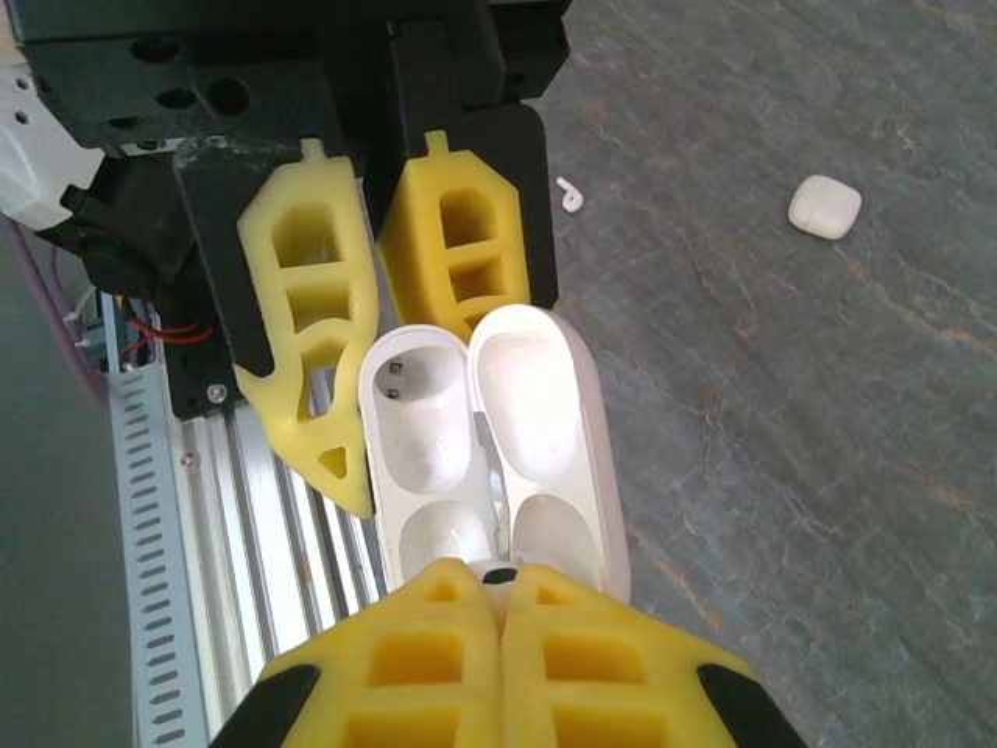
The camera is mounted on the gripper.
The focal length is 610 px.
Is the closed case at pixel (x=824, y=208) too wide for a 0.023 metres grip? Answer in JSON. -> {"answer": true}
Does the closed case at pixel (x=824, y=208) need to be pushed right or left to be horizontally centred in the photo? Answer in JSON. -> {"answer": "left"}
